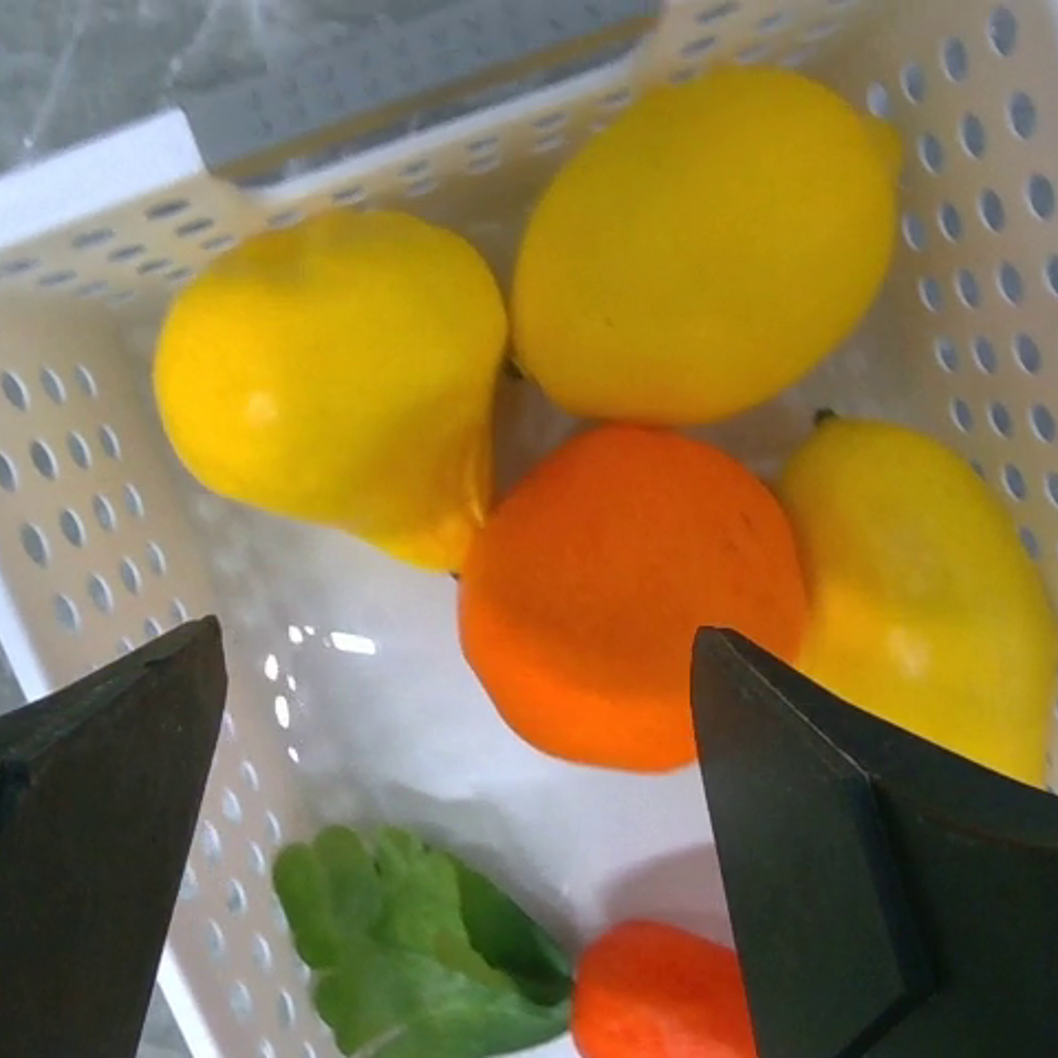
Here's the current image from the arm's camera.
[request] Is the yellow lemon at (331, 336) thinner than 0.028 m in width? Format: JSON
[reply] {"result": false}
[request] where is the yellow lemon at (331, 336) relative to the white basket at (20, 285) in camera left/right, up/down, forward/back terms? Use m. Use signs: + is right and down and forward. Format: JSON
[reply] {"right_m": 0.059, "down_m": 0.010, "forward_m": -0.001}
